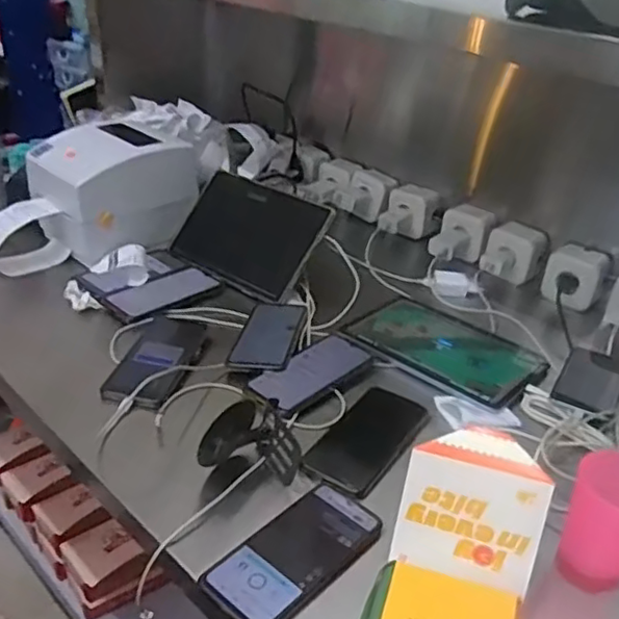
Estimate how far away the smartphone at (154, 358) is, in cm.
80.6
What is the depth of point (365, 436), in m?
0.719
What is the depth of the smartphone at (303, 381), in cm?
80.4
